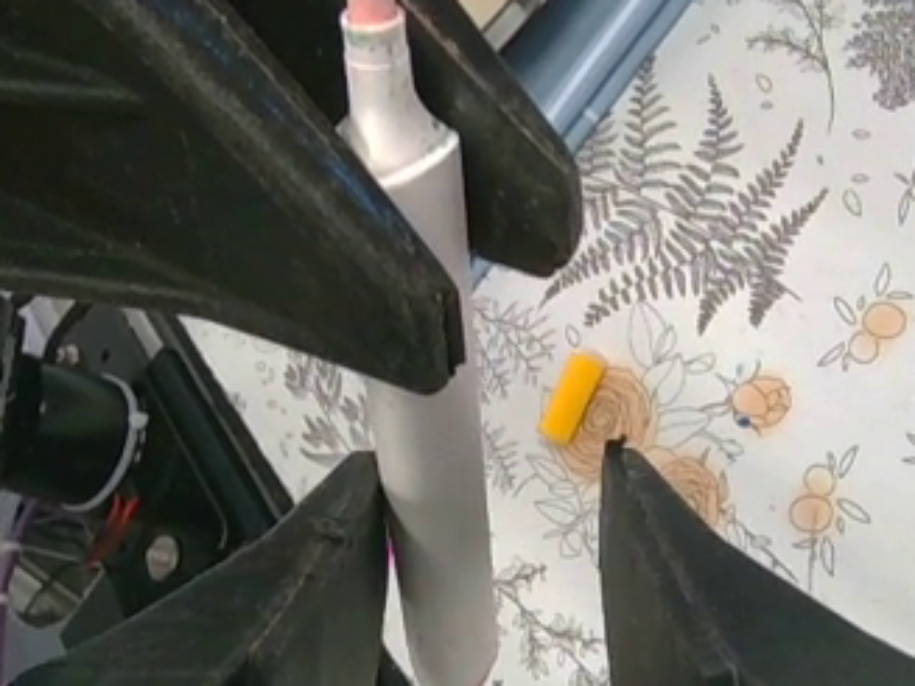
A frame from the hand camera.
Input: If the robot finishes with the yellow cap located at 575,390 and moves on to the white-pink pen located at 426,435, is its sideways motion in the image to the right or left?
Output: Left
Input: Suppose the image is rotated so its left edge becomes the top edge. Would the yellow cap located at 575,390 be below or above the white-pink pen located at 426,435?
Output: Below
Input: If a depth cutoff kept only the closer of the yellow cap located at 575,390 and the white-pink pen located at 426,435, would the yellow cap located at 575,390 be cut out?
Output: Yes
